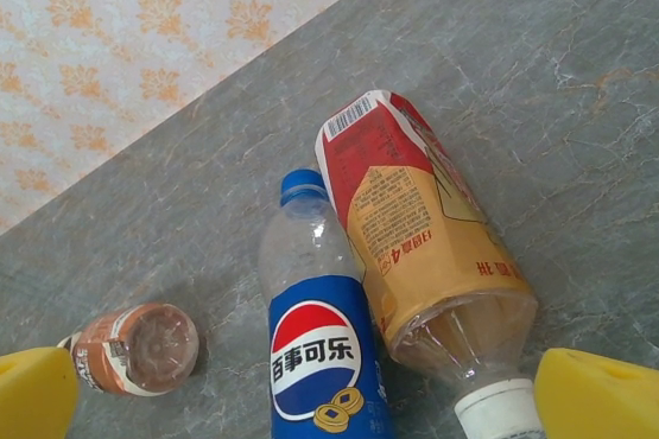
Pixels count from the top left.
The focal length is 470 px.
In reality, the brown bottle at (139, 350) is 0.081 metres wide.
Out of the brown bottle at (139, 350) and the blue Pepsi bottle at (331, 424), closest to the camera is the blue Pepsi bottle.
